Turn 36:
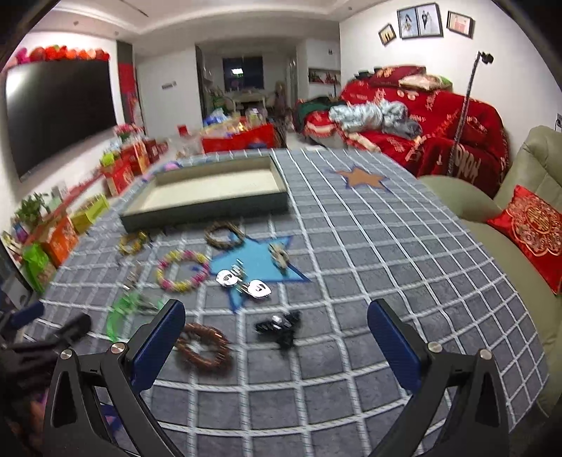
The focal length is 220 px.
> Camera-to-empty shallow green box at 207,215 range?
Looks like 0.322 m.
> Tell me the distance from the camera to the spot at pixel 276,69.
4.392 m or so.
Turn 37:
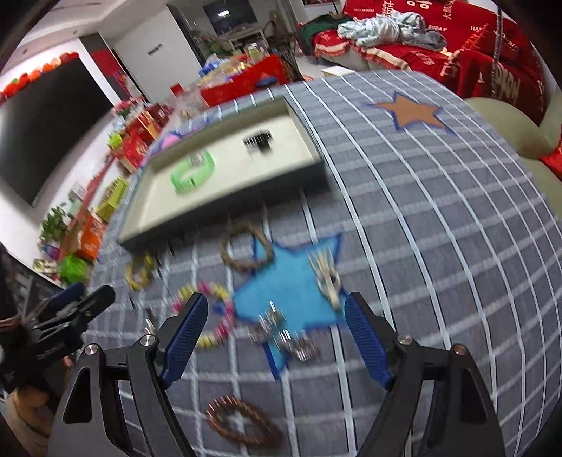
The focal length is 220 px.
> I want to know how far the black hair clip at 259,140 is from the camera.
It's 0.283 m away.
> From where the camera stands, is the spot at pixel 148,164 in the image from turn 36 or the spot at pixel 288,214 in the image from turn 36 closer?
That would be the spot at pixel 288,214 in the image from turn 36.
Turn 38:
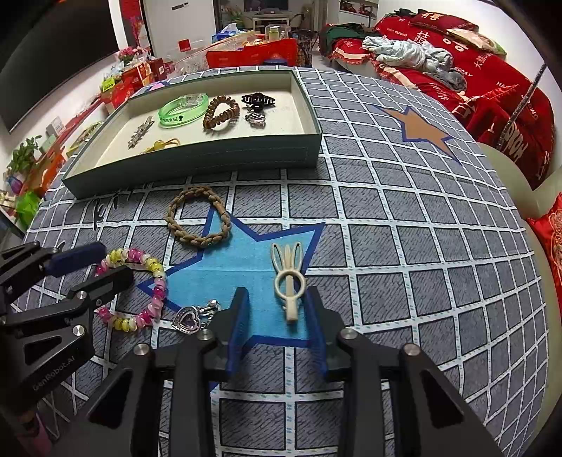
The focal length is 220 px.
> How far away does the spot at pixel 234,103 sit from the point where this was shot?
Around 0.226 m.
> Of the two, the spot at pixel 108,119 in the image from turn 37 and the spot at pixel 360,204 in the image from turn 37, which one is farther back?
The spot at pixel 108,119 in the image from turn 37 is further.
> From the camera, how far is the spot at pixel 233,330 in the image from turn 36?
It's about 0.184 m away.
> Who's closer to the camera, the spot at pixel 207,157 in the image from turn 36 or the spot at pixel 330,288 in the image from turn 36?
It looks like the spot at pixel 330,288 in the image from turn 36 is nearer.
